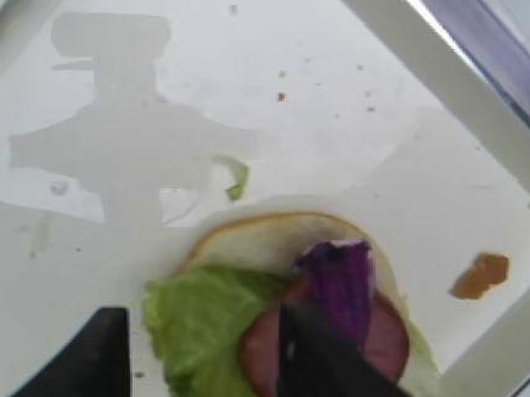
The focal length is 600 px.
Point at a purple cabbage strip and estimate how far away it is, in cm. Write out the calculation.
Location: (340, 267)
Opposite edges: (326, 241), (368, 326)
Apparent size = √((368 - 326)² + (326 - 241)²) = 95 px
Physical size ≈ 3.2 cm
Depth = focal length × physical size / apparent size = 600 × 3.2 / 95 = 20.2 cm
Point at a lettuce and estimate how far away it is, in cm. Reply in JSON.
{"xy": [198, 310], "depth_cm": 19.9}
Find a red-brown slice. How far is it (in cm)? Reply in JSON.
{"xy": [387, 344], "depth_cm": 21.7}
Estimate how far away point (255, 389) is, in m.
0.216
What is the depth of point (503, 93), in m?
0.202
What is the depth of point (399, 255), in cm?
24.1
